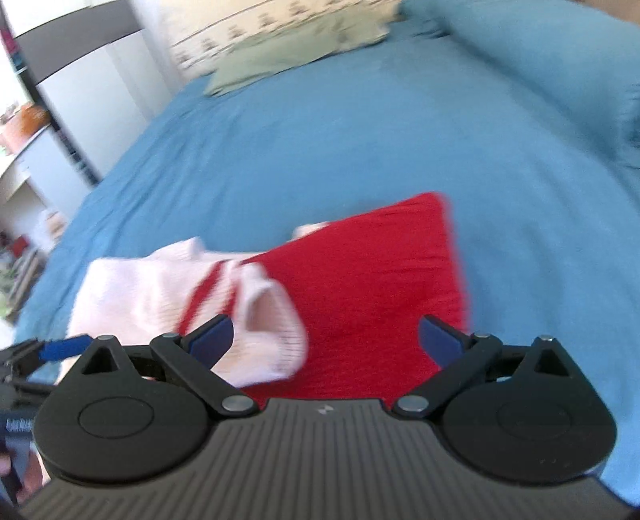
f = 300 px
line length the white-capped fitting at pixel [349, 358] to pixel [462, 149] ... not in view
red cloth pixel ... [380, 288]
white garment position in the image ... [159, 296]
pixel [551, 391] distance from lens ... 0.052 m
